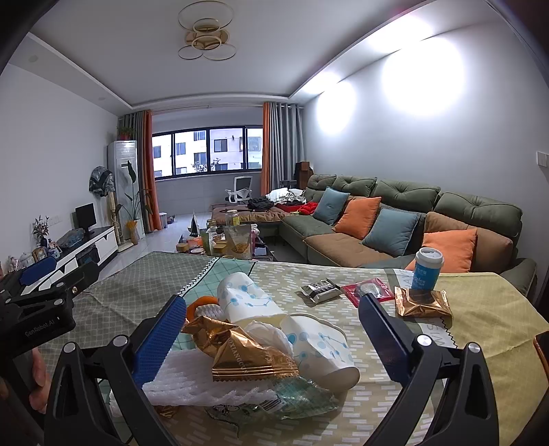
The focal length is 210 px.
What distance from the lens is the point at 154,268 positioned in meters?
0.391

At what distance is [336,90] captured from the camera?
2.393 meters

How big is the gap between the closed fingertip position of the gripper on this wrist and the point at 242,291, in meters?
0.125

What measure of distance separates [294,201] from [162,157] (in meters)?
3.130

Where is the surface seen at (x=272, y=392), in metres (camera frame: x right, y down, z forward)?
(0.001, 0.102, 0.110)

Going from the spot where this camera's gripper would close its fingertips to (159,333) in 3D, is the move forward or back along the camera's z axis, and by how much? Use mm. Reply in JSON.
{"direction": "back", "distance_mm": 56}

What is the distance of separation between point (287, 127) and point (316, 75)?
4.116 ft

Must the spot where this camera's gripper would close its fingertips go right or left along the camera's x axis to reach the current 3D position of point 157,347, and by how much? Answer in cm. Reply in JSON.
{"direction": "left", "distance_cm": 4.8}

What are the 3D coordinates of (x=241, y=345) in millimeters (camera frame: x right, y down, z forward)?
(-20, 73, 125)

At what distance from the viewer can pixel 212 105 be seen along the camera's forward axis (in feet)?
10.110

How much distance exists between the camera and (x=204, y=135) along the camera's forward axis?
4003mm

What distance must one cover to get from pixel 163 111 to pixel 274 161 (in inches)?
89.43

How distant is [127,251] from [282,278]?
2.849 metres

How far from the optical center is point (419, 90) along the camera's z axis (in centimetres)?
116.6

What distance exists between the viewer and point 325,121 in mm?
2804

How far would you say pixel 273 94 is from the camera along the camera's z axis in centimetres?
294.6

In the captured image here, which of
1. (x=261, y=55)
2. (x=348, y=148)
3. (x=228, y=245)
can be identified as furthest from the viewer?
(x=348, y=148)

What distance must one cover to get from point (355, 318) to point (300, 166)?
338.8cm

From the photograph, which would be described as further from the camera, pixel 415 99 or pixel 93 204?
pixel 93 204

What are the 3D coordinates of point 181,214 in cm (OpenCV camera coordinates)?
(-195.1, -46.5, 426.5)

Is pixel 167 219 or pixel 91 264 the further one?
pixel 167 219

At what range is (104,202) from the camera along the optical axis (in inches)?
92.04

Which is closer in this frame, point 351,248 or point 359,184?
point 351,248

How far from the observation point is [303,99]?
3.094 meters

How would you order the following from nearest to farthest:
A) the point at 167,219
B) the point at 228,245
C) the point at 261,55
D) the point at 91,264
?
the point at 91,264, the point at 228,245, the point at 261,55, the point at 167,219

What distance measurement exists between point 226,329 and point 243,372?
0.122 ft

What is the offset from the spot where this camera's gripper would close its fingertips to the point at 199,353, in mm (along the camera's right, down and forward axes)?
(-55, 52, 5)
